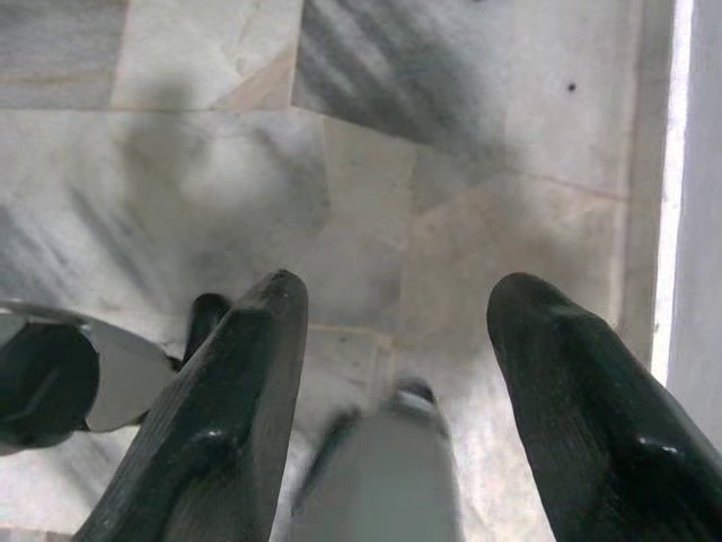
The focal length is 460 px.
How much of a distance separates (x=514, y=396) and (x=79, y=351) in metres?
0.34

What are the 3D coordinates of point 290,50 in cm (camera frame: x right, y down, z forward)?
(-10.3, -32.1, 69.3)

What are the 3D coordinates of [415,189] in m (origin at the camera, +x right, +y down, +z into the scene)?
(0.081, -0.105, 0.655)

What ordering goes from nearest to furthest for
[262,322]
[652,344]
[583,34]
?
1. [262,322]
2. [652,344]
3. [583,34]

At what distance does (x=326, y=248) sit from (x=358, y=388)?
0.20 m

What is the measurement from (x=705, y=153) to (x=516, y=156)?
0.22m

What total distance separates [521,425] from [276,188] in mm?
622

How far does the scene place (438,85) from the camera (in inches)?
26.27

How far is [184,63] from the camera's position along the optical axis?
27.87 inches

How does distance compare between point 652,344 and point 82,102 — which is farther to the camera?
point 82,102

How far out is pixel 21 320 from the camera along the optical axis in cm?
29.9

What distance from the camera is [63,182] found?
2.306 ft

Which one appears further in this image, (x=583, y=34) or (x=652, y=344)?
(x=583, y=34)

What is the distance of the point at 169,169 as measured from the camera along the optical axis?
2.258 feet

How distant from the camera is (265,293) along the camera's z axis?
3.26 inches

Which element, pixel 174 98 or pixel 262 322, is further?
pixel 174 98

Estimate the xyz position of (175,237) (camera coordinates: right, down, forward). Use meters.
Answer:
(-0.270, -0.037, 0.675)

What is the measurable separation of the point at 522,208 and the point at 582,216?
8.3 centimetres

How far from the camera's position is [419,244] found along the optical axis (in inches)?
25.48

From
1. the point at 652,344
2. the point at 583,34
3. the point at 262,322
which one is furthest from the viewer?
the point at 583,34

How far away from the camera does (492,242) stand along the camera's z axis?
641 mm

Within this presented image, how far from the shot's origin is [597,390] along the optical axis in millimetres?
61

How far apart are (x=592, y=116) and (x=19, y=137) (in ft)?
2.84
